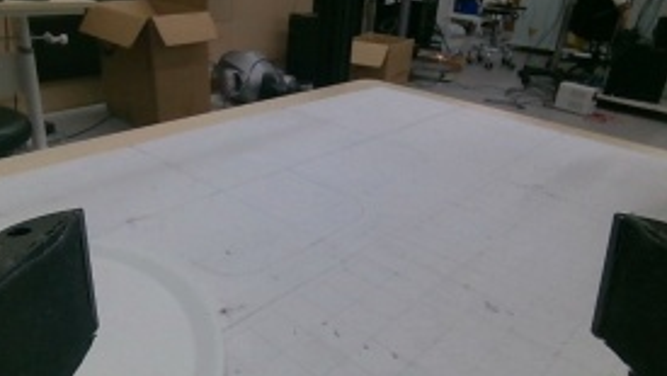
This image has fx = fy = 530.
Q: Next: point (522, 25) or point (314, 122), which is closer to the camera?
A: point (314, 122)
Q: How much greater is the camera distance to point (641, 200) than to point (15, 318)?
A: approximately 40.1 centimetres
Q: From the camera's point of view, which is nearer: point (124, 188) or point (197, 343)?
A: point (197, 343)
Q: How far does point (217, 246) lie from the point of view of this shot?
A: approximately 32.6 centimetres
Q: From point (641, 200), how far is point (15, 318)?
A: approximately 49.8 centimetres
